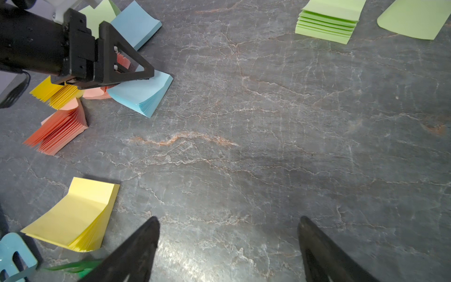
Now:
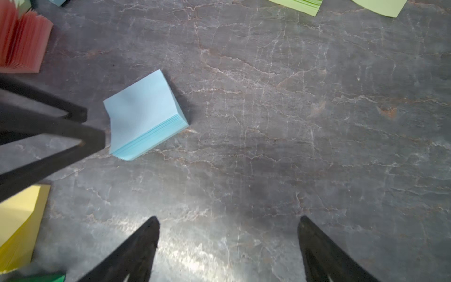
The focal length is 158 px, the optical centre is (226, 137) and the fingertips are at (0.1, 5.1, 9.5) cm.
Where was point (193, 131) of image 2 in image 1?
[235, 144]
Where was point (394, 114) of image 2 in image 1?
[443, 131]
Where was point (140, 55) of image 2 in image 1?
[193, 83]
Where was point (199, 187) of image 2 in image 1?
[240, 194]
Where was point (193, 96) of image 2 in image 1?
[235, 115]
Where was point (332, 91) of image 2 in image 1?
[369, 109]
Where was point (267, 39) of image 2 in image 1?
[301, 65]
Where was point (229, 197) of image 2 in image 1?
[268, 206]
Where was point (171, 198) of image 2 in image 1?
[215, 203]
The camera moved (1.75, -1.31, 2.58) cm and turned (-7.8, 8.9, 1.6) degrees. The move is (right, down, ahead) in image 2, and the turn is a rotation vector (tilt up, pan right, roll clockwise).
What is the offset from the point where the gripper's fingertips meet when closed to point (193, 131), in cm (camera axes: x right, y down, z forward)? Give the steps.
Same point in image 1: (235, 144)
Lens distortion: small
Corrected for the turn = (235, 144) rotated by (7.8, -8.9, -1.6) degrees = (210, 122)
Parallax in x = 210 - 193 = 17 px
Pixels from centre = 210 - 226 = -16 px
Depth = (focal length · move right - pixels from centre · move ahead) / parallax = (158 · 1.75 - (-16) · 2.58) / 17 = (276.5 - (-41.28)) / 17 = 317.78 / 17 = 18.7 cm
Right of the camera = (x - centre x) · depth / focal length = (193 - 226) · 18.7 / 158 = -3.9 cm
Down from the camera = (y - centre y) · depth / focal length = (131 - 137) · 18.7 / 158 = -0.7 cm
From the fingertips = (right, down, depth) - fingertips = (-3.9, -0.7, 18.7) - (0.1, 5.1, 9.5) = (-4.0, -5.8, 9.2) cm
Between the fingers? no
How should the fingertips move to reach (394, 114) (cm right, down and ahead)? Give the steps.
Same point in image 1: (443, 131)
Lens distortion: small
Corrected for the turn = (443, 131) rotated by (7.8, -8.9, -1.6) degrees = (386, 107)
Parallax in x = 386 - 394 = -8 px, too small to triangulate
Estimated depth ≈ 17.5 cm
Right of the camera ≈ 18.7 cm
Down from the camera ≈ -2.4 cm
From the fingertips = (right, down, depth) - fingertips = (18.7, -2.4, 17.5) - (0.1, 5.1, 9.5) = (18.6, -7.5, 8.0) cm
Between the fingers? no
